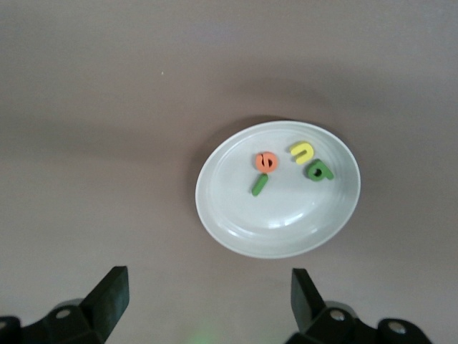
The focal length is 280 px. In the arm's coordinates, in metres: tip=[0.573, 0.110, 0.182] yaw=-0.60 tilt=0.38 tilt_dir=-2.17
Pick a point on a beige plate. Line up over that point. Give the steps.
Beige plate: pixel (236, 233)
Where the gripper would land: (218, 156)
Error right in the picture ~ 0.021 m
Error up in the picture ~ -0.124 m
Picture right, in the arm's axes = (cos(yaw), sin(yaw)) = (cos(-0.60), sin(-0.60)) = (0.825, -0.565)
Picture up, in the arm's axes = (-sin(yaw), cos(yaw)) = (0.565, 0.825)
Move = error right * picture right + error up * picture up = 0.021 * (0.825, -0.565) + (-0.124) * (0.565, 0.825) = (-0.053, -0.114) m
New position = tip + move = (0.573, 0.110) + (-0.053, -0.114) = (0.520, -0.004) m
Distance to move = sqrt((-0.053)**2 + (-0.114)**2) = 0.126 m
Already lined up (within 0.02 m)? 0.126 >= 0.02, so no
